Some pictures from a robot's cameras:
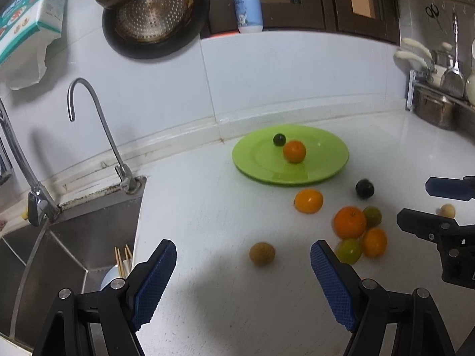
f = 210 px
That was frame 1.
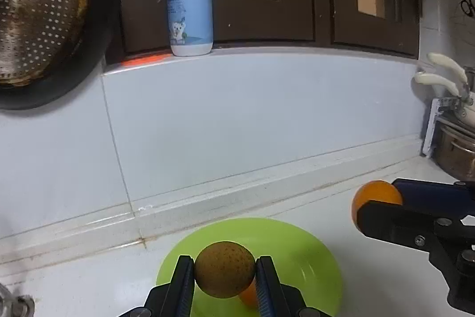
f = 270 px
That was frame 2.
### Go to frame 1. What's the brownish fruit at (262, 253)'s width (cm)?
2.8 centimeters.

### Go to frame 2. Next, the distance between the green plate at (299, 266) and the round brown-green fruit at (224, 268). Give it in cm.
24.6 centimeters.

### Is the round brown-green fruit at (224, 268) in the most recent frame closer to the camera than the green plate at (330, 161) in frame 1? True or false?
True.

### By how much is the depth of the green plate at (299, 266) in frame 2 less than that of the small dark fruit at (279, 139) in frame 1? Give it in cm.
7.3 centimeters.

